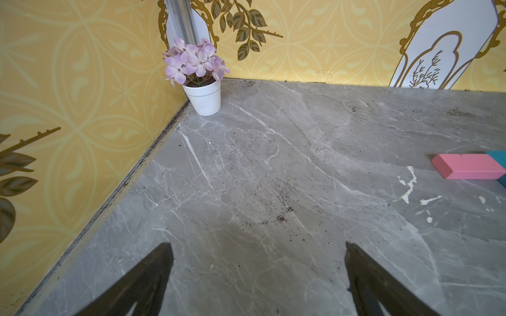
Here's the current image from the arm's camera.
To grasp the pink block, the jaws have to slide right.
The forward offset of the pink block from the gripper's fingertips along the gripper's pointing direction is 0.120 m.
